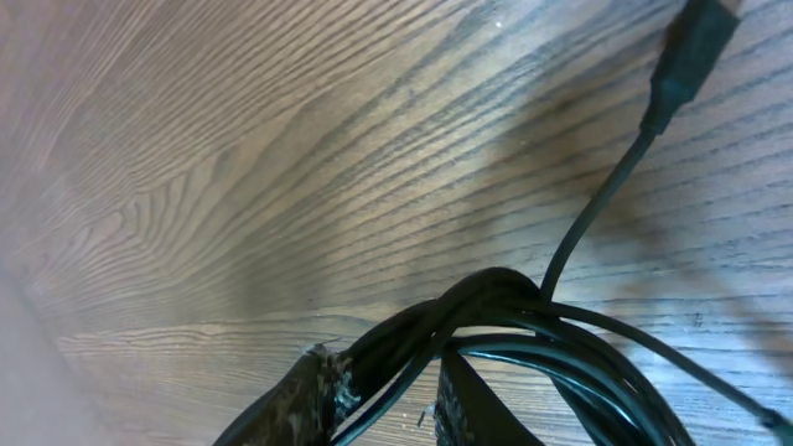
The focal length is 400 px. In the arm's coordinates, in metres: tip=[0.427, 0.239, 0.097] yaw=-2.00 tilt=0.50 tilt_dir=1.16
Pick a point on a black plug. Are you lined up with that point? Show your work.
Black plug: at (703, 26)
Spot straight below the gripper: (408, 346)
Error right in the picture ≈ 0.050 m
Error up in the picture ≈ 0.075 m
Picture right, in the arm's axes = (cos(yaw), sin(yaw)) = (cos(-2.00), sin(-2.00)) = (-0.416, -0.909)
Picture up, in the arm's axes = (-sin(yaw), cos(yaw)) = (0.909, -0.416)
Move = error right · picture right + error up · picture up = 0.050 · (-0.416, -0.909) + 0.075 · (0.909, -0.416) = (0.047, -0.077) m
Goal = tip + move = (0.427, 0.239) + (0.047, -0.077) = (0.474, 0.162) m
Length of the move = √(0.047² + (-0.077)²) = 0.090 m
Lined up (within 0.02 m)? 0.090 ≥ 0.02, so no
